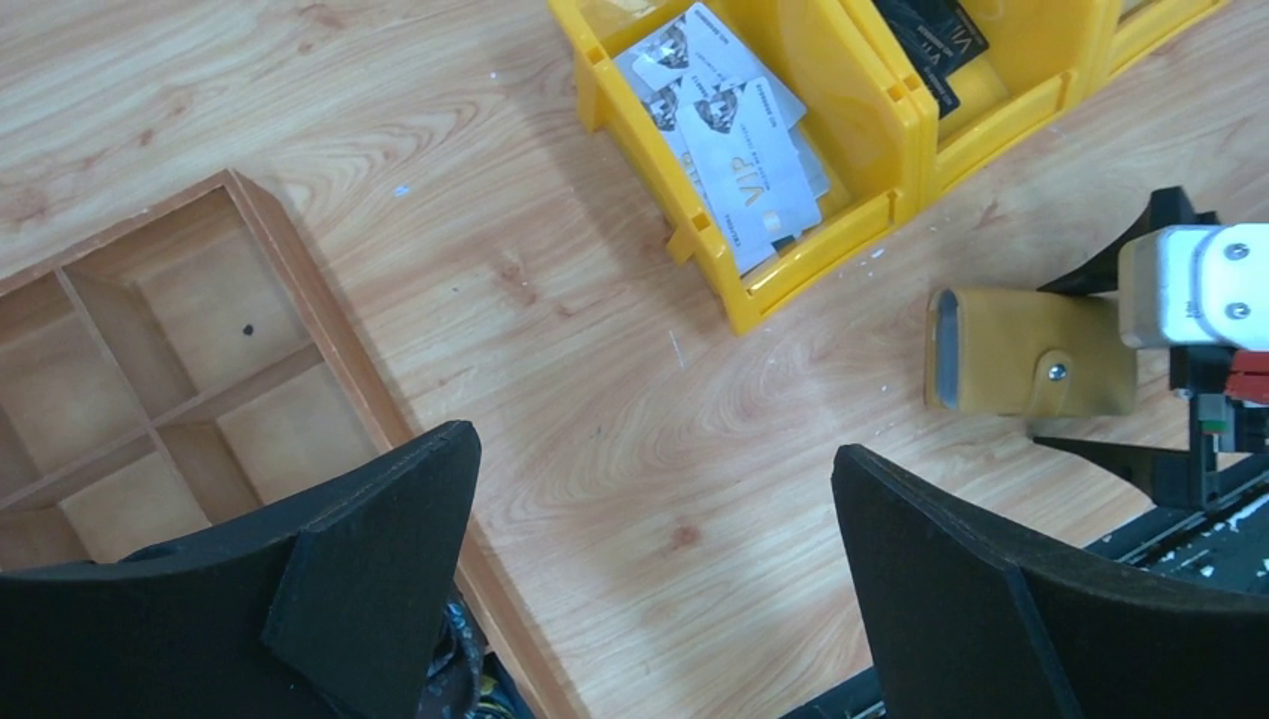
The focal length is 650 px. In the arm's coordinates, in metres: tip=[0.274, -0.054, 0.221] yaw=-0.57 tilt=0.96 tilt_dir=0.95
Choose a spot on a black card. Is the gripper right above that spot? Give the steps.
Black card: pixel (936, 38)
Spot straight below the gripper: (617, 433)
Gap right in the picture ~ 0.176 m
Gap up in the picture ~ 0.229 m
Picture right, in the arm's axes = (cos(yaw), sin(yaw)) = (cos(-0.57), sin(-0.57)) = (0.842, -0.540)
Picture up, in the arm's axes = (-sin(yaw), cos(yaw)) = (0.540, 0.842)
Move = gap right * picture right + gap up * picture up = 0.176 * (0.842, -0.540) + 0.229 * (0.540, 0.842) = (0.272, 0.098) m
Goal = tip + move = (0.274, -0.054) + (0.272, 0.098) = (0.546, 0.044) m
Length of the move = sqrt(0.272**2 + 0.098**2) = 0.289 m
Lined up (within 0.02 m)? 0.289 >= 0.02, so no
